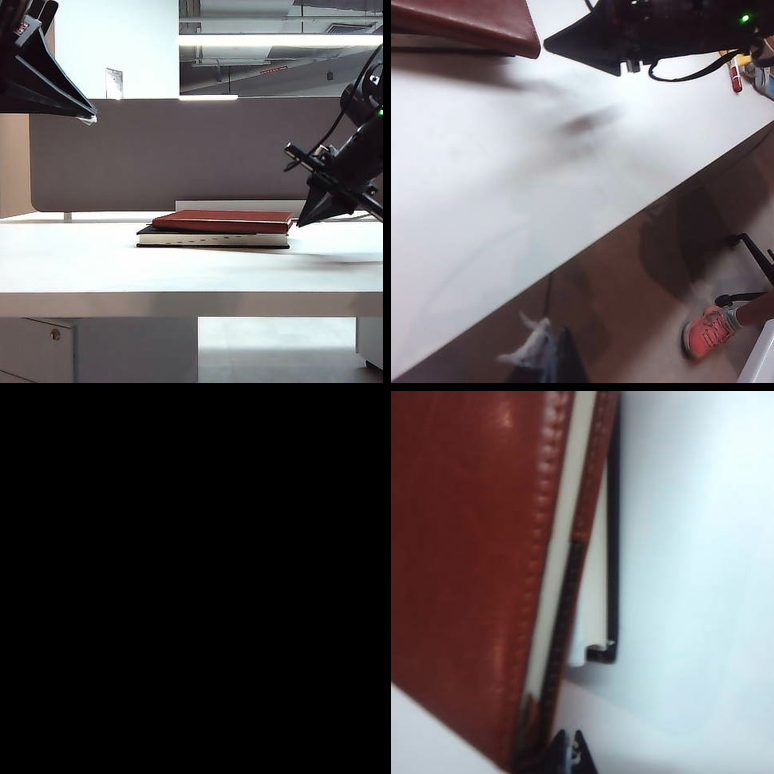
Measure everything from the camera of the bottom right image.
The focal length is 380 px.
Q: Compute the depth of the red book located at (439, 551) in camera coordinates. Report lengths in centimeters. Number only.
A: 11.3
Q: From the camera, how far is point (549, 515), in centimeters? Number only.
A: 9.1
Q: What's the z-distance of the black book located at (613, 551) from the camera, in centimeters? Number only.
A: 13.7
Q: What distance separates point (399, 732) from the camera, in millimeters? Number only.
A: 237
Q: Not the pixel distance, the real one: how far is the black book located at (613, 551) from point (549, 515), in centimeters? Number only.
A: 5.0
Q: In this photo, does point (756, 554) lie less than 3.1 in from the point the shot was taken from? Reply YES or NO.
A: NO.
